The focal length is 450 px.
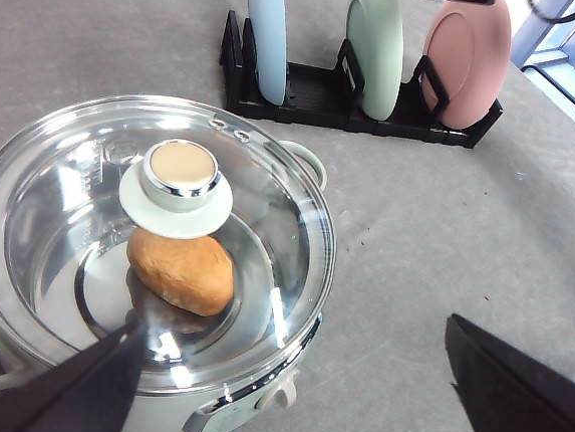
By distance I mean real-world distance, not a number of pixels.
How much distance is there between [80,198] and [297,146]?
0.632 ft

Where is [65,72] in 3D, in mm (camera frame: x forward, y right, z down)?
(584, -277, -179)

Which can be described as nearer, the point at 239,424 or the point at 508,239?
the point at 239,424

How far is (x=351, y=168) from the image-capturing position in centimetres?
63.4

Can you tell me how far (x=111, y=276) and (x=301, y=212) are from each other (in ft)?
0.562

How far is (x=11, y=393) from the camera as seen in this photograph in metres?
0.088

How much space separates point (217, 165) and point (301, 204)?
10.6cm

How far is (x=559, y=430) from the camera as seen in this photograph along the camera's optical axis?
0.077m

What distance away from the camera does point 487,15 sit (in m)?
0.582

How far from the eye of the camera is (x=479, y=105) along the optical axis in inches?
25.51

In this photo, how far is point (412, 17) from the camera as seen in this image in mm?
983

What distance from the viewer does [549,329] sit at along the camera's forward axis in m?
0.557

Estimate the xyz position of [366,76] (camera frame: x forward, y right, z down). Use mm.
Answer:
(618, 108, -189)

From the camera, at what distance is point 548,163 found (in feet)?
2.582

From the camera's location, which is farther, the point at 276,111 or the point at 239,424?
the point at 276,111

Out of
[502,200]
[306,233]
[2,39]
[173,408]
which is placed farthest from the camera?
[502,200]

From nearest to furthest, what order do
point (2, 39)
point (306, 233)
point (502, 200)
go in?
point (306, 233) → point (2, 39) → point (502, 200)

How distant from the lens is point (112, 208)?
0.405 m

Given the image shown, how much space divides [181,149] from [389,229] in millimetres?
357

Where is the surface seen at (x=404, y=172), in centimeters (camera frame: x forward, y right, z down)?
(66.1, 17.1, -6.4)

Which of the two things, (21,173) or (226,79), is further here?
(226,79)

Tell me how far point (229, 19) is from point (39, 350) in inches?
20.22

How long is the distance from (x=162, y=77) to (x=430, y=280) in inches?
17.47
